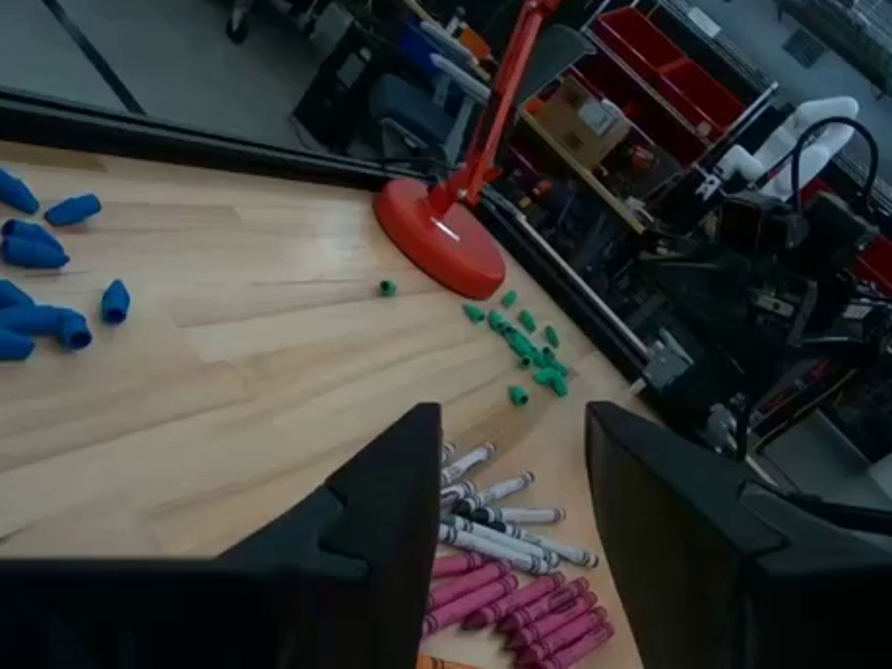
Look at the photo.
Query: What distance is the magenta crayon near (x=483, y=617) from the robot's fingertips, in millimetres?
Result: 219 mm
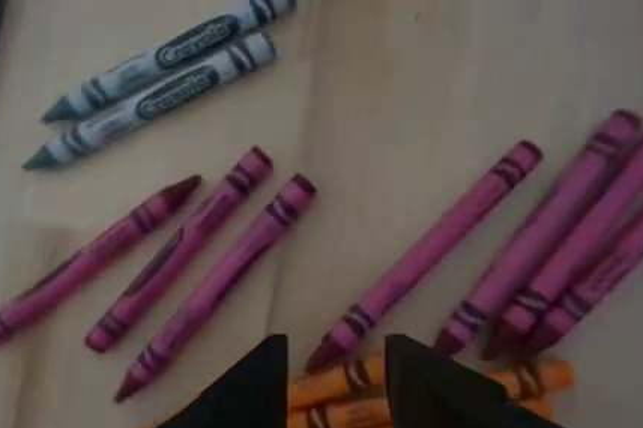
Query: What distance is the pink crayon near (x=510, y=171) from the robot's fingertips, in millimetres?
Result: 77 mm
